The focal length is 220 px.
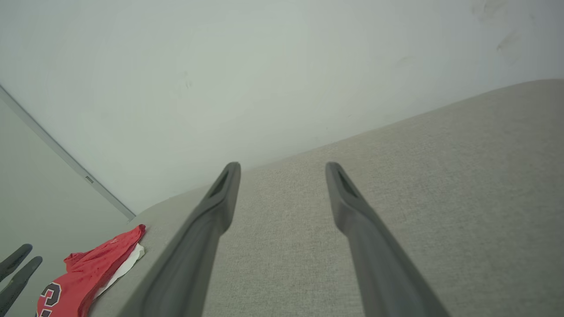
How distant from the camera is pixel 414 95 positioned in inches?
21.56

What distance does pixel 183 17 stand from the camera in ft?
1.765

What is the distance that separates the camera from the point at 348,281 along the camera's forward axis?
21.7 cm

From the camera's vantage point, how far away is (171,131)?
73.9 centimetres

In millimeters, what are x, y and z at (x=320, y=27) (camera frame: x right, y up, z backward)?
(92, 306, -503)

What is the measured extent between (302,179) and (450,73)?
453mm

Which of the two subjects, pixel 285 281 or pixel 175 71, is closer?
pixel 285 281

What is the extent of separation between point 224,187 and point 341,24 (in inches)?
21.17

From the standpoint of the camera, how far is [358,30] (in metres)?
0.493

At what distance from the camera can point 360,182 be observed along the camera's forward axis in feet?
1.058

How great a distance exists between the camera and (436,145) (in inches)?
12.50

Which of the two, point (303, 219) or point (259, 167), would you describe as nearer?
point (303, 219)

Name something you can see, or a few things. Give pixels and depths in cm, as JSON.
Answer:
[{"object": "garment", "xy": [87, 273], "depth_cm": 45.2}]

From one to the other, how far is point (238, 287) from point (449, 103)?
635mm

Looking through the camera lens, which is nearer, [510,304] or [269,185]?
[510,304]

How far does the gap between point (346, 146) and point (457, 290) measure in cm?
29.3

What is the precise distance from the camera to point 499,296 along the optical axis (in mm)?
157

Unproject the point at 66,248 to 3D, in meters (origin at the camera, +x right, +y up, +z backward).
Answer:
(-0.831, -0.356, -0.792)
